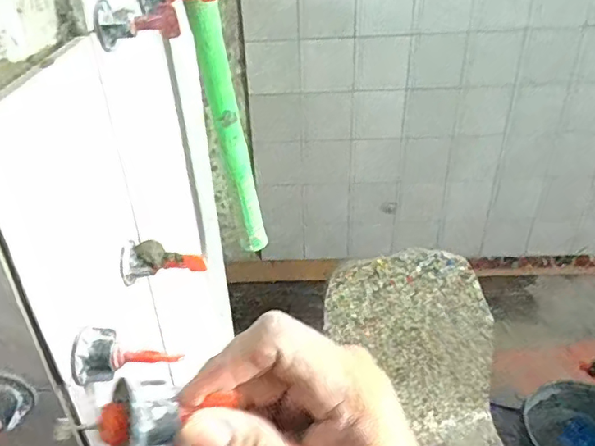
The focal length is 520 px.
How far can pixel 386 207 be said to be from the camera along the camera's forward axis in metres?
1.70

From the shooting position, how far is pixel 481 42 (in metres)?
1.45

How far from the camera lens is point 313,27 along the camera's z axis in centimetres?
143.2

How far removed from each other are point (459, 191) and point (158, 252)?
4.724 feet

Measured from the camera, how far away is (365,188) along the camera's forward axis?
5.540 feet

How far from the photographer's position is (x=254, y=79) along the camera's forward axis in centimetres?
153.4

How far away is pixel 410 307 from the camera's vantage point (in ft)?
4.01

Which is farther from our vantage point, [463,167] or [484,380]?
[463,167]

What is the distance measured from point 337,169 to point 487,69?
0.52m

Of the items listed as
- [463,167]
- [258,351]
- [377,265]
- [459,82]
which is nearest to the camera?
[258,351]

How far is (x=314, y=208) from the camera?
1.74 metres

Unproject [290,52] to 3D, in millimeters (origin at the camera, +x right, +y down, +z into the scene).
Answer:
(-21, -482, 1475)

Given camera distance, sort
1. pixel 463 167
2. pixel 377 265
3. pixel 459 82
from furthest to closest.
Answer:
1. pixel 463 167
2. pixel 459 82
3. pixel 377 265

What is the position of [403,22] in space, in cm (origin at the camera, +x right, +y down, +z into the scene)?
(28.1, -53.5, 141.1)

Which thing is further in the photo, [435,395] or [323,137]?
[323,137]

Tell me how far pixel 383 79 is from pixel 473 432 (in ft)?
3.11

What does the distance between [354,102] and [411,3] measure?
30.6cm

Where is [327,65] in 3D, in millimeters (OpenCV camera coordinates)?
(83, -449, 1492)

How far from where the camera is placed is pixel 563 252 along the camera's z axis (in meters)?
1.84

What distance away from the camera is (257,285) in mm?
1904

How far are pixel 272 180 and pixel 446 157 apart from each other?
54.2cm

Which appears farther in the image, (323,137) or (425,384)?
(323,137)

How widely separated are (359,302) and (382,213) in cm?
57.7
